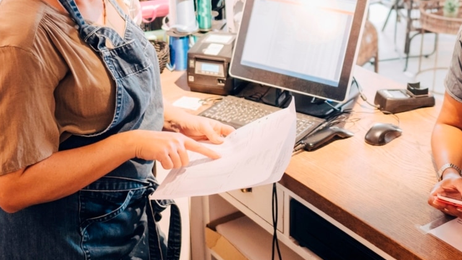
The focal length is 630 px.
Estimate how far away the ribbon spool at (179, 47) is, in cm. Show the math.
Edge pixels: (174, 28), (178, 70)
Real size ≈ 15.2 cm
Apparent size = √((178 - 174)² + (70 - 28)²) = 42 px
Distance = focal length × real size / apparent size = 630 × 15.2 / 42 = 228.0 cm
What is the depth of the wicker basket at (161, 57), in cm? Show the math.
Edge pixels: (150, 39), (162, 73)
Real size ≈ 12.8 cm
Apparent size = √((162 - 150)² + (73 - 39)²) = 36 px
Distance = focal length × real size / apparent size = 630 × 12.8 / 36 = 224.0 cm
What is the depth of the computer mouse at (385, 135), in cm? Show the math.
Edge pixels: (365, 134), (401, 134)
Real size ≈ 10.0 cm
Apparent size = 401 - 365 = 36 px
Distance = focal length × real size / apparent size = 630 × 10.0 / 36 = 175.0 cm
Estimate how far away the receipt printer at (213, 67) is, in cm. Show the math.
Edge pixels: (213, 32), (214, 94)
Real size ≈ 20.0 cm
Apparent size = √((214 - 213)² + (94 - 32)²) = 62 px
Distance = focal length × real size / apparent size = 630 × 20.0 / 62 = 203.2 cm
